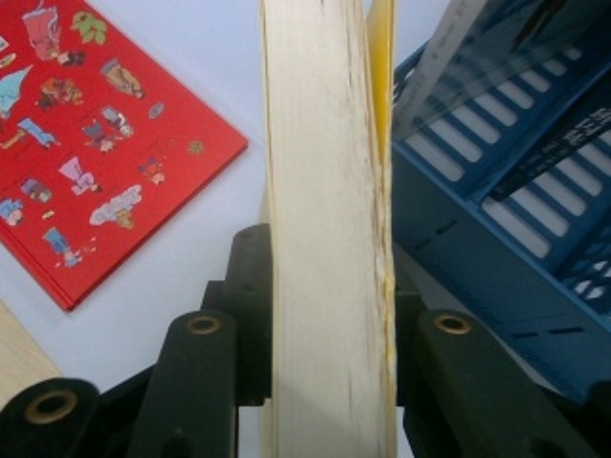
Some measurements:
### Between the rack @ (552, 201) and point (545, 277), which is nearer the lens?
Should be point (545, 277).

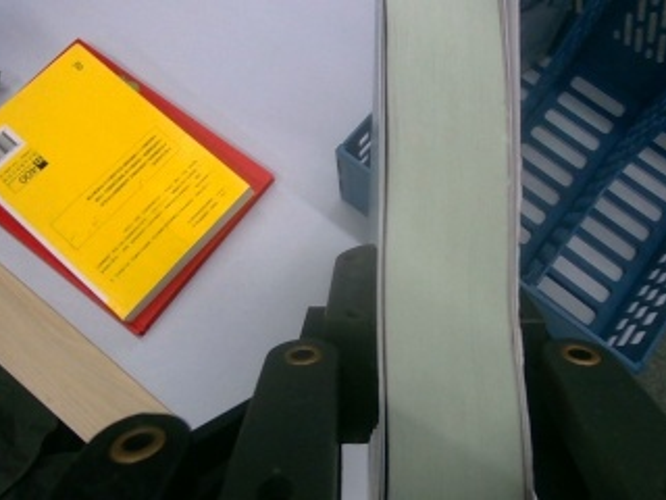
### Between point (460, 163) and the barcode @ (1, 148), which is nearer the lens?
Should be point (460, 163).

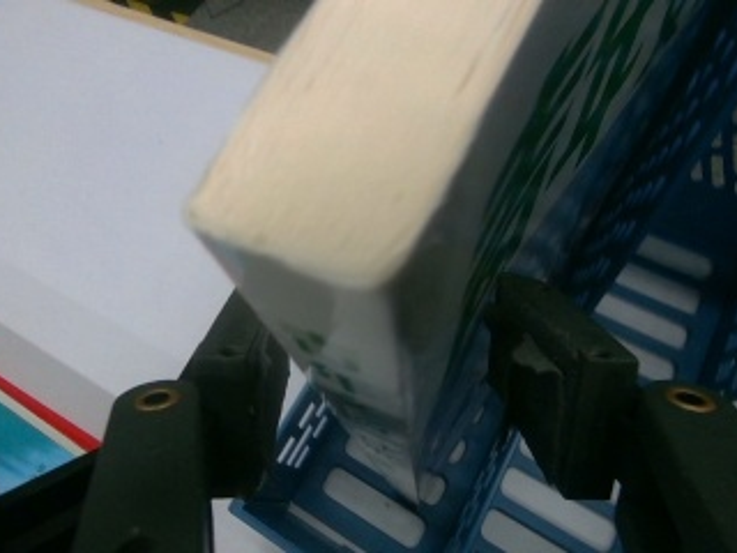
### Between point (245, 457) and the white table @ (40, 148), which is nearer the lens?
Should be point (245, 457).

